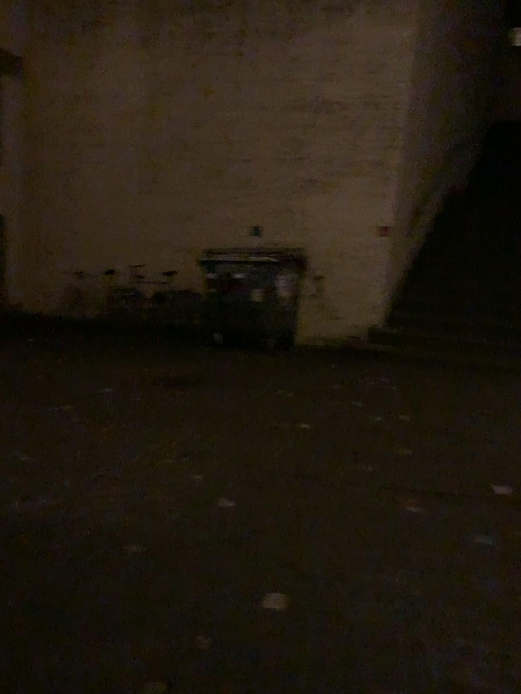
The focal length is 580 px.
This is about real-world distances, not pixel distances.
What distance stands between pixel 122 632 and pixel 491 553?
69.1 inches

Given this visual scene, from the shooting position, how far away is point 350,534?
9.55 ft

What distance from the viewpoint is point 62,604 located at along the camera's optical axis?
2207 millimetres

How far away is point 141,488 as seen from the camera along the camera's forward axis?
3363 mm

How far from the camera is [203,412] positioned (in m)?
4.87

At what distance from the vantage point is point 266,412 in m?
4.91

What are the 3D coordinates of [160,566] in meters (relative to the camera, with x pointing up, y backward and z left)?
(-0.99, -2.51, 0.43)

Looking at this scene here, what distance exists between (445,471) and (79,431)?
2.62m

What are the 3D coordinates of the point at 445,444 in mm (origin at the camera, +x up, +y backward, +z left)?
(-779, -4262, -1373)

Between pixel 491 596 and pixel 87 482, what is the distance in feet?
7.31

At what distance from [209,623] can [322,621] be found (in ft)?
1.41

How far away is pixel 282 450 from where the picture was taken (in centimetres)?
412

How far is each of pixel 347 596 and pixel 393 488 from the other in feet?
4.20

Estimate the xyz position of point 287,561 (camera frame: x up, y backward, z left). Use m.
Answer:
(-1.00, -2.61, -0.13)

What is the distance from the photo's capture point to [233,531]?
287 centimetres

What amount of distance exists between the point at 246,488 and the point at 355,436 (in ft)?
4.14

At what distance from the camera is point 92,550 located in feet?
8.60

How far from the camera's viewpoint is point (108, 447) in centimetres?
399
